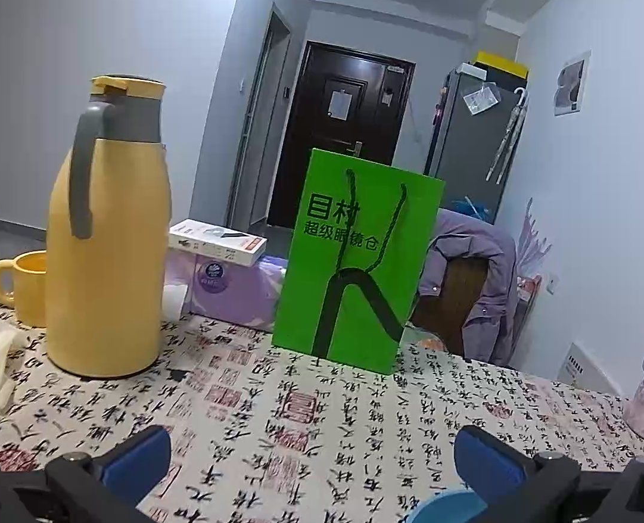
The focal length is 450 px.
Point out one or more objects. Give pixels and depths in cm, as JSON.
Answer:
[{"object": "green paper bag", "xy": [355, 257], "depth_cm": 58.3}, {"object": "yellow thermos jug", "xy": [108, 245], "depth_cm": 40.1}, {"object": "blue bowl", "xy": [435, 522], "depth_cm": 27.6}]

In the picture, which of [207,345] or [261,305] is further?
[261,305]

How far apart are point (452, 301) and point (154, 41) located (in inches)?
100.57

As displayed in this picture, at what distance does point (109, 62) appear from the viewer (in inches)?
103.34

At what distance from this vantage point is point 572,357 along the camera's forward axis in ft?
4.958

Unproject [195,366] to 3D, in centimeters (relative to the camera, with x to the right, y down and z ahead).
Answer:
(-15.3, 12.3, 51.0)

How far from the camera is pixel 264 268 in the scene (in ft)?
2.060

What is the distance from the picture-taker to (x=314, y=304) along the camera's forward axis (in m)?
0.602

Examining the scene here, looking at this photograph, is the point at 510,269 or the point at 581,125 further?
the point at 581,125

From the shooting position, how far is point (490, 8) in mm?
3218

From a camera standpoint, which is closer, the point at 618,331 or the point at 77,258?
the point at 77,258

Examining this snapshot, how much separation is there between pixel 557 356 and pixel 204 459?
1.719 meters

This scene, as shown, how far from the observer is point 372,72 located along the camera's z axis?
4.668m

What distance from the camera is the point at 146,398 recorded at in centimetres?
42.8

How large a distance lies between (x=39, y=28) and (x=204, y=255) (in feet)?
11.013

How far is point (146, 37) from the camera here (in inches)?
101.41

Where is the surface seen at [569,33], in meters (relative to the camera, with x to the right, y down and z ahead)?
(1.500, -1.454, 2.164)

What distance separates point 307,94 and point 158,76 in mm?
2424
